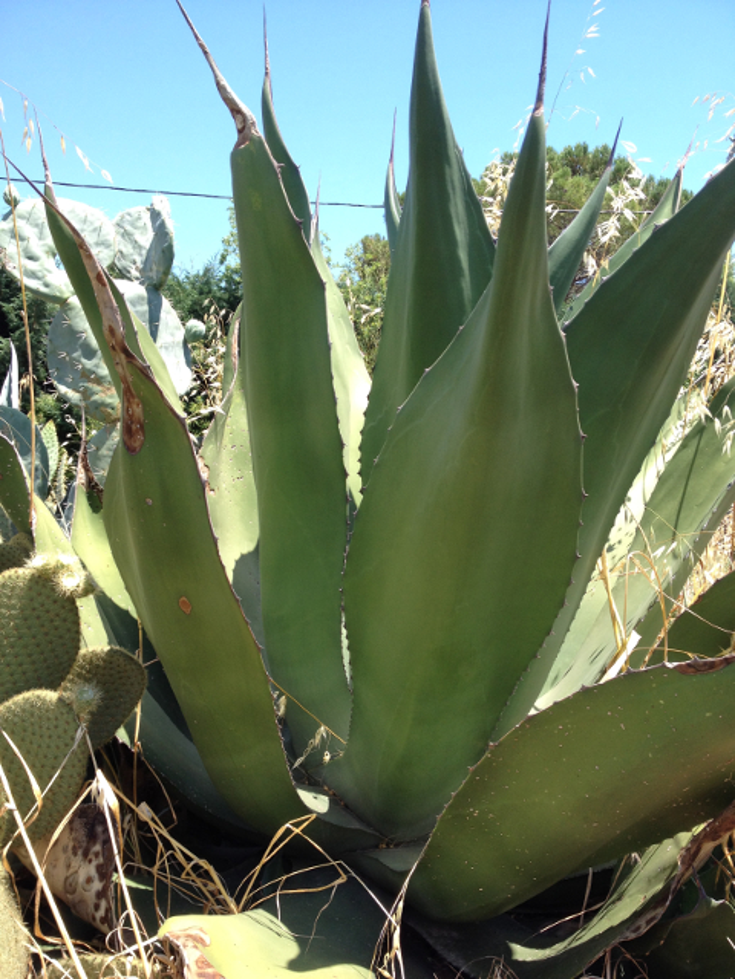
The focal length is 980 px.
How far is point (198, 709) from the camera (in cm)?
125.4
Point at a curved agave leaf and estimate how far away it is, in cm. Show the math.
Pixel: (466, 536)
Opposite edges: (392, 835), (539, 107)
Apparent size = sqrt((539 - 392)^2 + (835 - 107)^2) = 743 px
True size: about 88.5 cm
Distance = focal length * true size / apparent size = 980 * 88.5 / 743 = 116.7 cm
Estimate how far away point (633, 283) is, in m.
1.21
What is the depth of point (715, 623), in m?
1.23
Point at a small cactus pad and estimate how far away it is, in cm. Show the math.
Pixel: (104, 689)
Opposite edges: (94, 745), (114, 646)
Apparent size = sqrt((114 - 94)^2 + (745 - 646)^2) = 101 px
True size: about 13.4 cm
Distance = focal length * true size / apparent size = 980 * 13.4 / 101 = 130.0 cm
